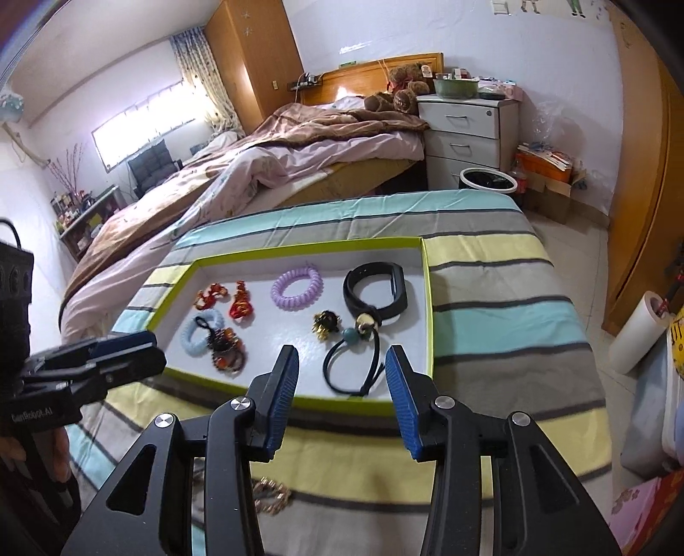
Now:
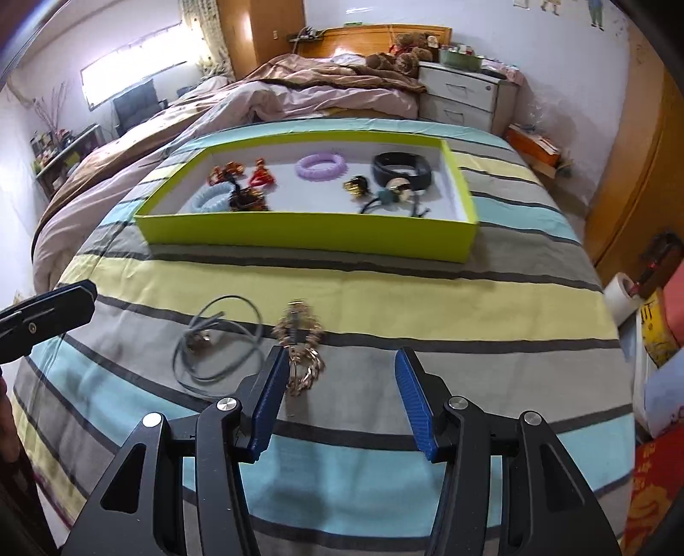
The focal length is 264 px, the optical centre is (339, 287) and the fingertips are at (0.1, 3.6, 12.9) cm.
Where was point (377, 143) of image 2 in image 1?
[354, 252]
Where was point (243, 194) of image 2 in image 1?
[218, 339]
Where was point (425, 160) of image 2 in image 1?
[402, 272]
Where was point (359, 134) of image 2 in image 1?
[334, 244]
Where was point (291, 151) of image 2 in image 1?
[271, 265]
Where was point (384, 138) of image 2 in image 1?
[361, 245]
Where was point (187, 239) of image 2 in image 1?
[179, 378]
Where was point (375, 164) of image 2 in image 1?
[346, 289]
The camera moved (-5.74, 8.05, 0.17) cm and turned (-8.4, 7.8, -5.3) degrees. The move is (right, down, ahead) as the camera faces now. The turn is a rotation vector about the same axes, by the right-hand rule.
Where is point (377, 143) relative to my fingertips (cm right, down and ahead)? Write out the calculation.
In image 1: (354, 252)
Lens distortion: too large to triangulate
Estimated depth ~ 24.5 cm
Right of the camera ~ 4.0 cm
Down from the camera ~ -15.0 cm
From the fingertips = (right, down, depth) - fingertips = (4.0, -15.0, 24.5) - (0.1, 3.6, 12.9) = (3.9, -18.6, 11.6) cm
Between the fingers? no
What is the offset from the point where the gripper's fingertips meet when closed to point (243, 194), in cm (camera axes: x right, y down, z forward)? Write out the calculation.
In image 1: (218, 339)
Lens distortion: too large to triangulate
Estimated depth ~ 19.3 cm
Right of the camera ~ -7.8 cm
Down from the camera ~ -7.4 cm
From the fingertips = (right, down, depth) - fingertips = (-7.8, -7.4, 19.3) - (0.1, 3.6, 12.9) = (-7.9, -11.0, 6.4) cm
Between the fingers? no
